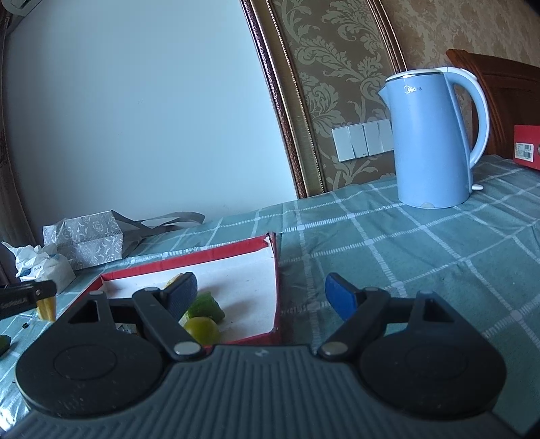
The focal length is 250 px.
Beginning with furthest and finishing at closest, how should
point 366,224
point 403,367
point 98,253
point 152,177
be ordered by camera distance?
point 152,177, point 98,253, point 366,224, point 403,367

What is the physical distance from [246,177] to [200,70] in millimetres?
354

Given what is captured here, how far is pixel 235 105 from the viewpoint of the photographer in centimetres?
66.9

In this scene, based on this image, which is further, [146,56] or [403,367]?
[146,56]

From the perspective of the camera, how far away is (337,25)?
1.698 ft

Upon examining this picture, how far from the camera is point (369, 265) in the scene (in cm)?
26.8

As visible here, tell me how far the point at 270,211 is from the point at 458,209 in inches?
15.41

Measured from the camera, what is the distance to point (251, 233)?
472 millimetres

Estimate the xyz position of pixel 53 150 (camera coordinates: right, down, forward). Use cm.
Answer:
(-84.8, -26.4, 74.4)

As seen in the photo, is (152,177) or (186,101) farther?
(152,177)

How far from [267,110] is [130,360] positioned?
70.1cm

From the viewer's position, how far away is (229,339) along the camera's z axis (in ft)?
0.706

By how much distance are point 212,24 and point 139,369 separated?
0.825 meters

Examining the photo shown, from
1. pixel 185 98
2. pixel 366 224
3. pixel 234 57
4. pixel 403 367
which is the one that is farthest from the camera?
pixel 185 98

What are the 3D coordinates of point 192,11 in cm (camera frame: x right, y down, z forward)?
(-21.3, -63.6, 57.5)

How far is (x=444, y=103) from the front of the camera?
0.290 metres

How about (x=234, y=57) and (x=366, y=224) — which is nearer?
(x=366, y=224)

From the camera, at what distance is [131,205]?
2.589 feet

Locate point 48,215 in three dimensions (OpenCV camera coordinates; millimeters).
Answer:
(-945, 3, 829)

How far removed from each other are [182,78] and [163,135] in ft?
0.609

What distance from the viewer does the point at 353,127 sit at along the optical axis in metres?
0.594

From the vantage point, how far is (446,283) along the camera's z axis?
0.189m

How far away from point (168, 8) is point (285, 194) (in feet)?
2.403
